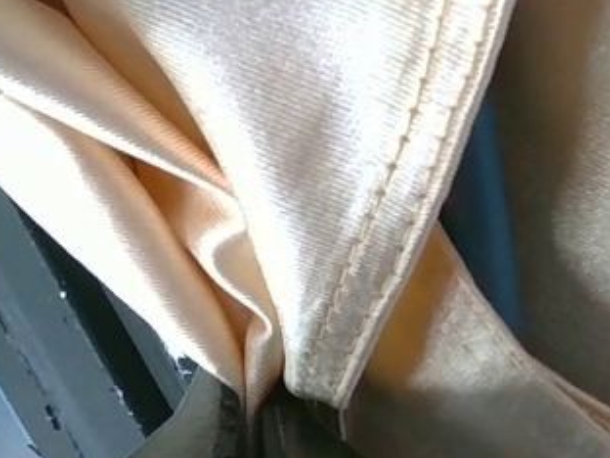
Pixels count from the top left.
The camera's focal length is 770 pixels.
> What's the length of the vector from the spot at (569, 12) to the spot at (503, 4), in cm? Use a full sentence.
The 3D distance between the spot at (569, 12) and the spot at (503, 4) comes to 0.9 cm.
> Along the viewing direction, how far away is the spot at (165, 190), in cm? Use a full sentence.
The spot at (165, 190) has a depth from the camera of 11.5 cm.
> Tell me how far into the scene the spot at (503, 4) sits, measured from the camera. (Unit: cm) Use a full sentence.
The spot at (503, 4) sits 7.5 cm from the camera.
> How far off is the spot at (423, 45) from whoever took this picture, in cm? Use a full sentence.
Looking through the camera, the spot at (423, 45) is about 8.0 cm away.
